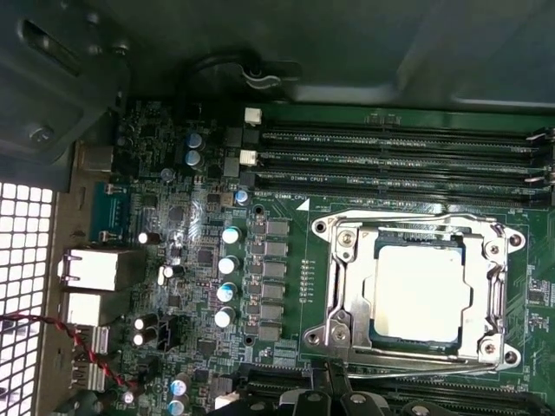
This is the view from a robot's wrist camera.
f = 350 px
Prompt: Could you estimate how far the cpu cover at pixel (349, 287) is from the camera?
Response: 6.5 inches

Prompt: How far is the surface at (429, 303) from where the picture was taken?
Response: 6.3 inches

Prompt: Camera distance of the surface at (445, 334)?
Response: 6.2 inches

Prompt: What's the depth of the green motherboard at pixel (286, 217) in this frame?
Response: 6.9 inches

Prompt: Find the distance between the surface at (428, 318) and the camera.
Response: 6.3 inches

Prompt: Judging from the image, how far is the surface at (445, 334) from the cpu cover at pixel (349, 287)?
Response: 1.9 inches

